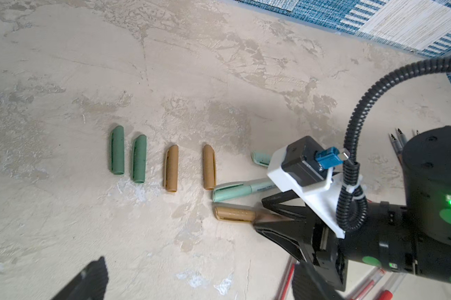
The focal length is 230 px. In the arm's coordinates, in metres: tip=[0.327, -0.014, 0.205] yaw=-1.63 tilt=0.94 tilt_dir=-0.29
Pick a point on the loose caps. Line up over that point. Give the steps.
Loose caps: at (171, 169)
Going straight down, the gripper lands at: (145, 267)
Gap right in the image ~ 0.021 m
Gap up in the image ~ 0.104 m
Image right, in the arm's axes = (cos(yaw), sin(yaw)) = (cos(-1.63), sin(-1.63)) = (-0.059, -0.998)
Image up, in the arm's axes = (-sin(yaw), cos(yaw)) = (0.998, -0.059)
Move = gap right * image right + gap up * image up = 0.021 * (-0.059, -0.998) + 0.104 * (0.998, -0.059) = (0.103, -0.027) m
Goal = tip + move = (0.327, -0.014) + (0.103, -0.027) = (0.430, -0.041) m
Length of the move = sqrt(0.103**2 + (-0.027)**2) = 0.106 m
Lined up to begin with (within 0.02 m)? 0.106 >= 0.02, so no
